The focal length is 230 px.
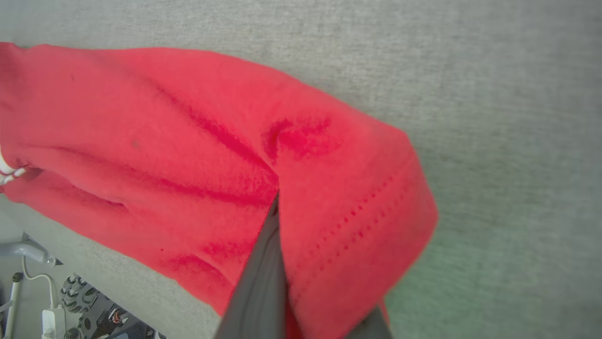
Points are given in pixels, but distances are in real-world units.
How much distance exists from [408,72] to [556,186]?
0.070m

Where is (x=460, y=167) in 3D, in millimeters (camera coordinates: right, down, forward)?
(64, 1, 90)

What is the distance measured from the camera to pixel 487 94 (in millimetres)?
87

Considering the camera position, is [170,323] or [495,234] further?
[170,323]

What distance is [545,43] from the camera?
0.268ft

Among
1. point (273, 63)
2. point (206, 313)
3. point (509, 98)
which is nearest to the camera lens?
point (509, 98)

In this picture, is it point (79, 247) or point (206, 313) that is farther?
point (79, 247)

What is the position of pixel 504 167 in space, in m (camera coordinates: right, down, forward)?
(0.079, 0.001, 0.085)

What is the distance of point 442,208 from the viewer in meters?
0.092

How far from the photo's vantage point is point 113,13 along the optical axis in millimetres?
159

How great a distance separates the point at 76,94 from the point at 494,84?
0.261 metres

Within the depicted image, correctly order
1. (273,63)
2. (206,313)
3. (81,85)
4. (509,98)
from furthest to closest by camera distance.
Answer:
(81,85) → (206,313) → (273,63) → (509,98)

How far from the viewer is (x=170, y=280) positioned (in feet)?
0.486

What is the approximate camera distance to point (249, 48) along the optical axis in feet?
0.393

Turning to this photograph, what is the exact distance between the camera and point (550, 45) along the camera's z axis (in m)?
0.081

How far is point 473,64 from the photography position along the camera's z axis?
0.089 m

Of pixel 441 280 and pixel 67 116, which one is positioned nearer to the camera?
pixel 441 280

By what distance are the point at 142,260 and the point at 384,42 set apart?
0.638ft

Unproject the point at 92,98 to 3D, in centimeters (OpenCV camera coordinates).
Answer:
(-15.1, -5.0, 16.3)

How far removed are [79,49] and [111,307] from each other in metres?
0.518

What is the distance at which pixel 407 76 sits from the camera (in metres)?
0.096

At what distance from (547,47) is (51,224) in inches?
14.27

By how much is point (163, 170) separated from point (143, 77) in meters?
0.059
